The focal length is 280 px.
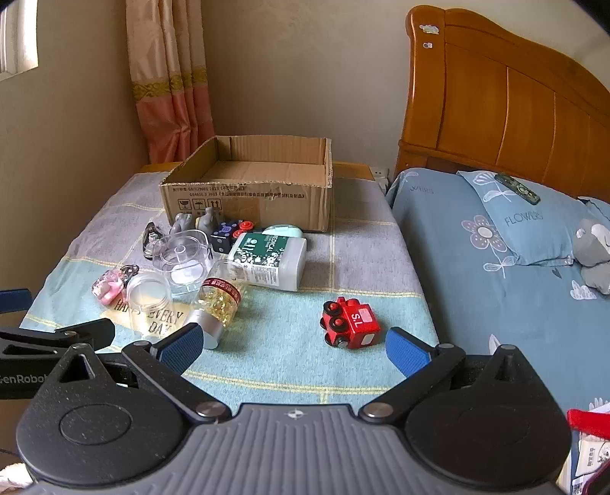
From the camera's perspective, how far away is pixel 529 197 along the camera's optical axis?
1.984 feet

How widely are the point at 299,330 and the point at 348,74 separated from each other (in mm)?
967

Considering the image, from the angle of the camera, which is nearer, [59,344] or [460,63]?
[59,344]

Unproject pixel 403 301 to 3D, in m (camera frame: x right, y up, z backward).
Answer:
(0.132, -0.048, -0.325)

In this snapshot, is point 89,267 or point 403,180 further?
point 403,180

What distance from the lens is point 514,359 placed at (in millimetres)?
71

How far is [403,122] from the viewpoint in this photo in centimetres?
86.2

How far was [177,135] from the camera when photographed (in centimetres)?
78.9

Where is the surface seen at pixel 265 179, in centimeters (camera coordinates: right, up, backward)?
(-5.6, 15.4, -52.0)

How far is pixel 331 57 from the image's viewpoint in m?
0.831

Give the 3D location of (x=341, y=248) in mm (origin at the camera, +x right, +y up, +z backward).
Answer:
(66, 19, -399)

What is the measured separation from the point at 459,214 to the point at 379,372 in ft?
1.982

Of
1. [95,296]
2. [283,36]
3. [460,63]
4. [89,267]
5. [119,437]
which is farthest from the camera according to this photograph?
[283,36]

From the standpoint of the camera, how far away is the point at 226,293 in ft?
0.915

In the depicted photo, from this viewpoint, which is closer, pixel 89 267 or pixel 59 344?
pixel 59 344

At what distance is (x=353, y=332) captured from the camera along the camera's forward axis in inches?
10.32

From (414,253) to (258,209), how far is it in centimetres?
41.4

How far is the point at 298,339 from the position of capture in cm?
28.6

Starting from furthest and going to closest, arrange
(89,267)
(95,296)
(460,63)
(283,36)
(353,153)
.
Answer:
1. (353,153)
2. (283,36)
3. (460,63)
4. (89,267)
5. (95,296)

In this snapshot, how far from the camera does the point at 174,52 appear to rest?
0.594 meters

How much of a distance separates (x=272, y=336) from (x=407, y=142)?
2.671ft

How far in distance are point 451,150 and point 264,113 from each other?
716 millimetres

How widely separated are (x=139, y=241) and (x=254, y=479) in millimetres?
440
